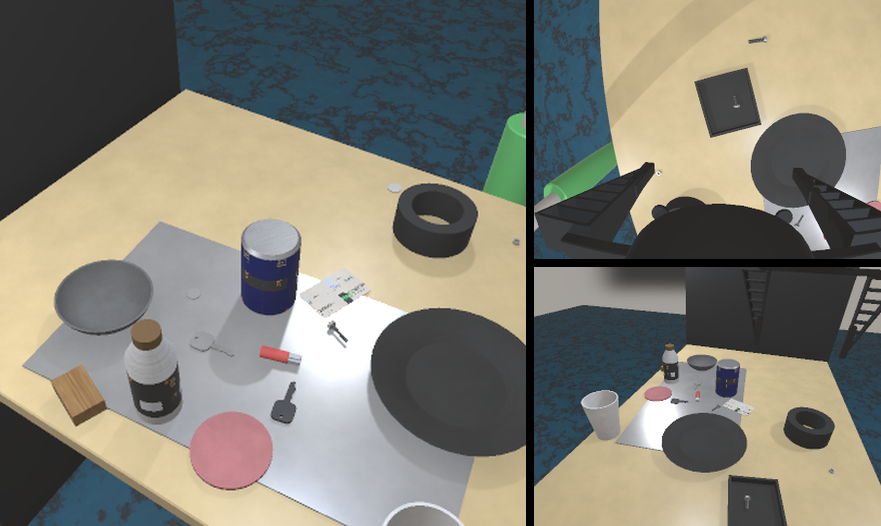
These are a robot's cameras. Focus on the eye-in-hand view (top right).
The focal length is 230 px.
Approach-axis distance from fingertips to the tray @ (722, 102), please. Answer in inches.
The tray @ (722, 102) is 11.9 inches ahead.

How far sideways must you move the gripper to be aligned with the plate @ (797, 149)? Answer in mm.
That's 144 millimetres right.

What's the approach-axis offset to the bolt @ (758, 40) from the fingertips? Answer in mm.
295 millimetres from the fingertips.

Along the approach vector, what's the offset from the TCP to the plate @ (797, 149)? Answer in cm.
30.2 centimetres along the approach axis.

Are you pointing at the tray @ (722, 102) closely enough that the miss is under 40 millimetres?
yes

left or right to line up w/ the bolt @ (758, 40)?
right

